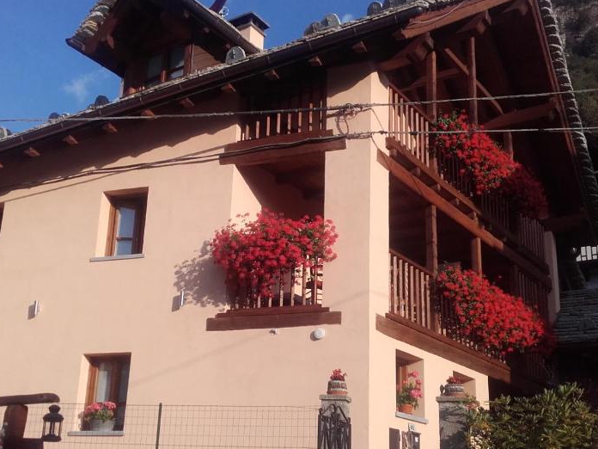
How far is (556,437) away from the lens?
817cm

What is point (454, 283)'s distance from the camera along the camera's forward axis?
12382 millimetres

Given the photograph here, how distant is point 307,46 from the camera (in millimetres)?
11175

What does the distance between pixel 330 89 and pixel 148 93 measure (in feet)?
8.94

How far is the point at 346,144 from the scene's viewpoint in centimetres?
1140

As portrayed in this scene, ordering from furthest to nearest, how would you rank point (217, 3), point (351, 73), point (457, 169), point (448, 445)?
point (217, 3)
point (457, 169)
point (351, 73)
point (448, 445)

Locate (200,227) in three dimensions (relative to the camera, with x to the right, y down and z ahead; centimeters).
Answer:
(-142, 4, 1198)

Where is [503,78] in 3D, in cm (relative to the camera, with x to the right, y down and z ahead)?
(392, -278, 1610)

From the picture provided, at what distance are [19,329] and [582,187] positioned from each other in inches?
466

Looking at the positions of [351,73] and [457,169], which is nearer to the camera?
[351,73]

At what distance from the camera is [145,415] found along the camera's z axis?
37.1 ft

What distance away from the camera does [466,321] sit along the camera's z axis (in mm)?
12679

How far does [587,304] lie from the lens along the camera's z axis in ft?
58.1

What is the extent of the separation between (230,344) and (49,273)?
3598 millimetres

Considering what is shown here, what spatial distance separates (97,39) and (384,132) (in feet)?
22.8

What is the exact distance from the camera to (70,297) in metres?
12.6

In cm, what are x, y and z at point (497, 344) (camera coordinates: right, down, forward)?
(320, 193, 1351)

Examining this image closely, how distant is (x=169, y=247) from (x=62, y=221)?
7.27 feet

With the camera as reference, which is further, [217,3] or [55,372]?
[217,3]

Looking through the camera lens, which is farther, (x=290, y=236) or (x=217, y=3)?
(x=217, y=3)

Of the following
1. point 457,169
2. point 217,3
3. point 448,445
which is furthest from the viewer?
point 217,3

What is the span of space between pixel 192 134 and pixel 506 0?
545cm

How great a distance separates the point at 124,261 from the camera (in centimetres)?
1238
